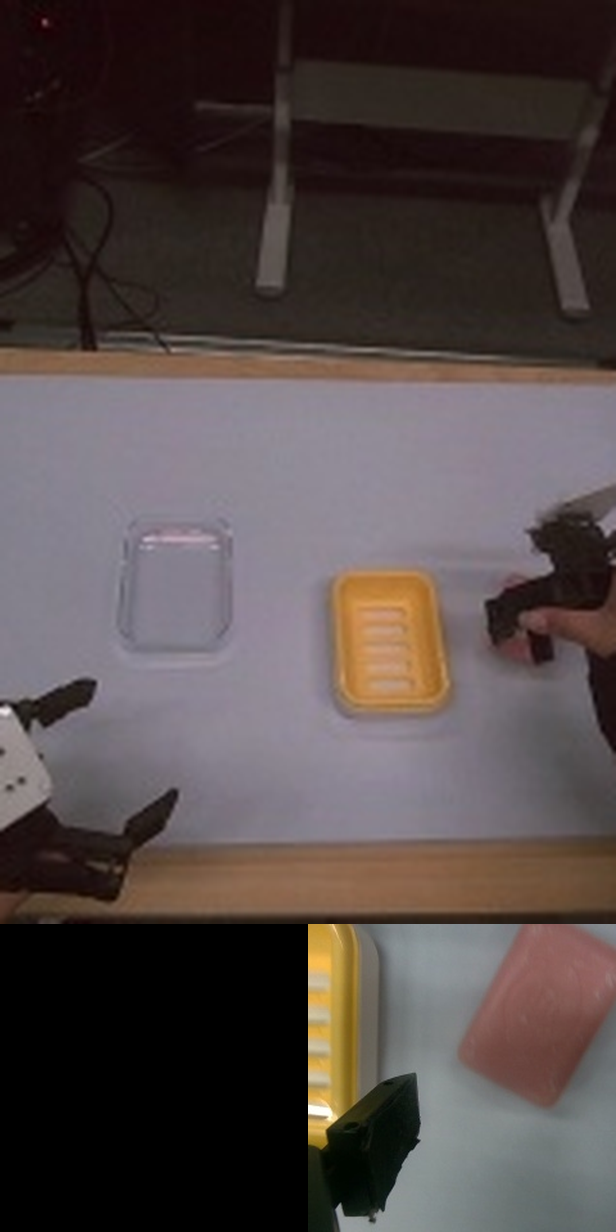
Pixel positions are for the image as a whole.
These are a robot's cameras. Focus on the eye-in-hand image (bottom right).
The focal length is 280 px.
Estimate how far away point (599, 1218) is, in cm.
16.1
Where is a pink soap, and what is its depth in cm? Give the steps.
Location: (546, 1010)
Edges: (493, 979), (593, 1036)
Span in pixels = sqrt((593 - 493)^2 + (1036 - 979)^2) = 115 px
True span: about 5.1 cm
Distance = focal length * true span / span in pixels = 280 * 5.1 / 115 = 12.4 cm
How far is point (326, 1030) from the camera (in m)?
0.148
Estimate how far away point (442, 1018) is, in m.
0.153
